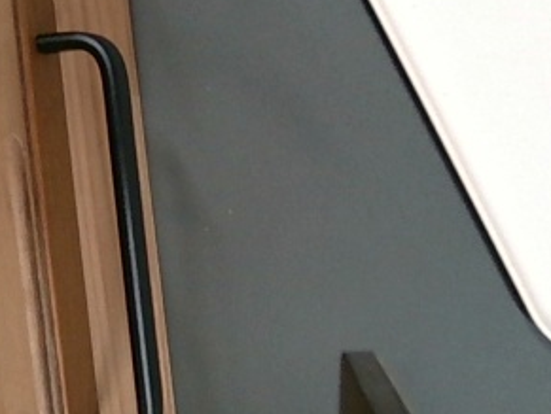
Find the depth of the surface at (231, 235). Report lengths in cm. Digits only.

40.5

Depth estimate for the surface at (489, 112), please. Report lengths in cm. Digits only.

37.7

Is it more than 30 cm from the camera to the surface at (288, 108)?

Yes.

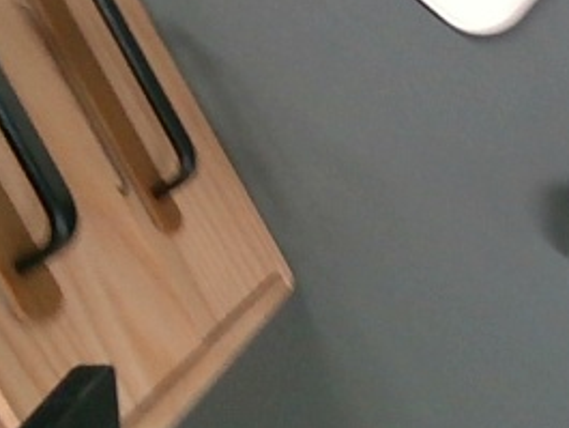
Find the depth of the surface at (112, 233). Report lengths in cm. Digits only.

43.2

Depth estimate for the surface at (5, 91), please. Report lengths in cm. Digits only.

37.3

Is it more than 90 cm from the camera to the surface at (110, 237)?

No.

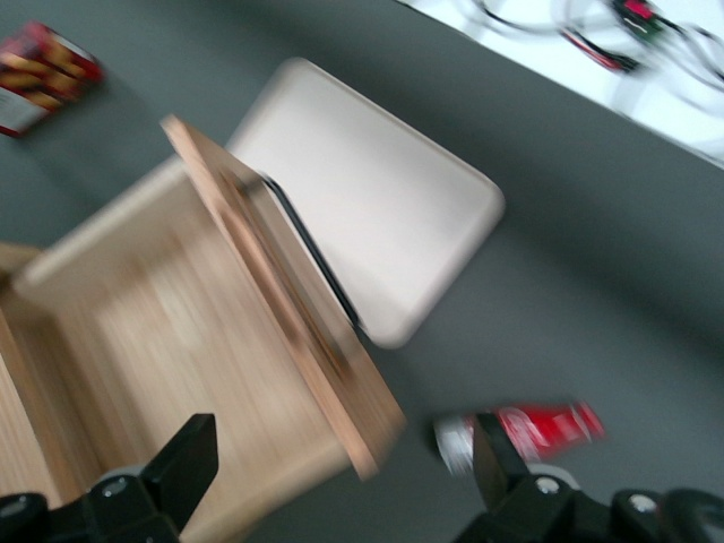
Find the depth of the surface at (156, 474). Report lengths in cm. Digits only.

10.7

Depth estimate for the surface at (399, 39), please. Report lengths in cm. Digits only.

62.6

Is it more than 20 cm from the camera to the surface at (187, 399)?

Yes.

